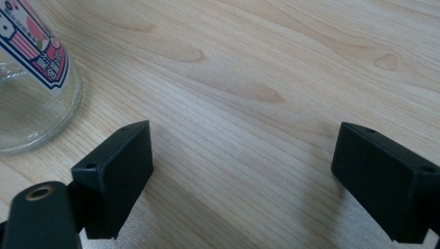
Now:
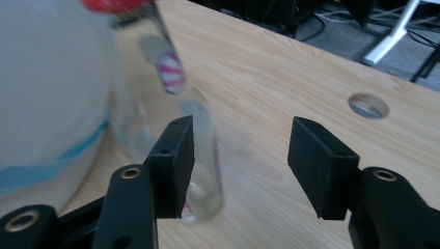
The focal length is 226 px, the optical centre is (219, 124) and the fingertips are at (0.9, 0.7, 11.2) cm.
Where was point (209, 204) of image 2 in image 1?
[54, 116]
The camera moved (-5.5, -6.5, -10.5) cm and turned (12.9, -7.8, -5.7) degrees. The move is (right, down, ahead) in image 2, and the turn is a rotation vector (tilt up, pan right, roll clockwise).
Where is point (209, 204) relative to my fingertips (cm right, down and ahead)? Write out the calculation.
Same point in image 1: (54, 116)
Lens distortion: small
With the camera's turn undone = (54, 116) rotated by (-12.9, 7.8, 5.7) degrees = (95, 152)
Shift in x = 95 - 209 = -114 px
Pixels from centre = 95 - 219 = -124 px
Depth = (focal length * move right - pixels from centre * move ahead) / shift = (226 * (-5.5) - (-124) * (-10.5)) / (-114) = (-1243 - 1302) / (-114) = -2545 / (-114) = 22.3 cm
Right of the camera = (x - centre x) * depth / focal length = (209 - 219) * 22.3 / 226 = -1.0 cm
Down from the camera = (y - centre y) * depth / focal length = (204 - 124) * 22.3 / 226 = 7.9 cm
From the fingertips = (right, down, depth) - fingertips = (-1.0, 7.9, 22.3) - (0.9, 0.7, 11.2) = (-1.9, 7.2, 11.1) cm
Would closing now pinch that exact spot? no
